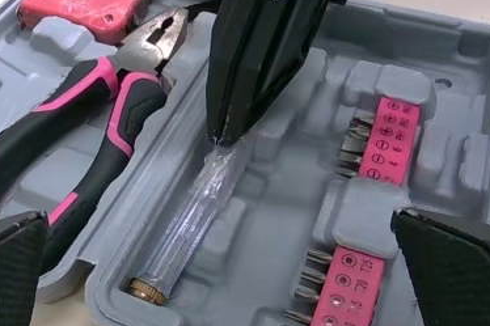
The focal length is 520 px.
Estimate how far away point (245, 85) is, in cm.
18.3
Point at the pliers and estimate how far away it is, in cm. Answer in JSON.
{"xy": [126, 77], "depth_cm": 23.0}
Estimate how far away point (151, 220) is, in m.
0.182
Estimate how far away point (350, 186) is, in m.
0.185
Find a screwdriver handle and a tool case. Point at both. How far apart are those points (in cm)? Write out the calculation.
Screwdriver handle: at (92, 84), depth ~ 22.9 cm
Tool case: at (461, 70), depth ~ 24.1 cm
Offset in the image plane ~ 17.3 cm
Depth offset = 24.1 - 22.9 = 1.2 cm
Straight-line distance = sqrt(offset in the image plane**2 + depth offset**2) = sqrt(17.3**2 + 1.2**2) = 17.3 cm
